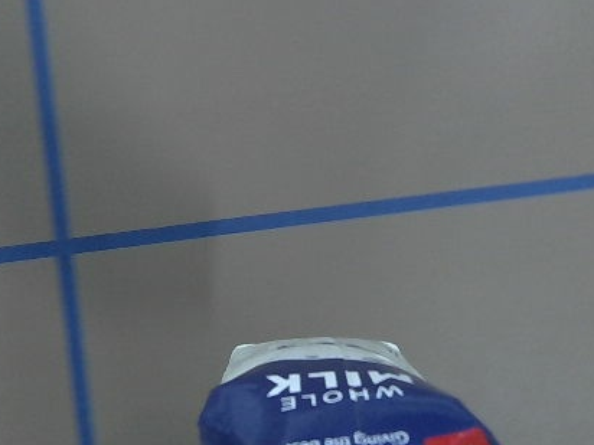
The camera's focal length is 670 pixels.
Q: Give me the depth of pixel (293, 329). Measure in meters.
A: 0.433
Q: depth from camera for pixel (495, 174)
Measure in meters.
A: 0.438
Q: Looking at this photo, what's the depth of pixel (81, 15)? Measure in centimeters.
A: 41.3
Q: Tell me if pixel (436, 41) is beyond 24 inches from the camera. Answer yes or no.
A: no
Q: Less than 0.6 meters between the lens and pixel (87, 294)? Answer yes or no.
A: yes
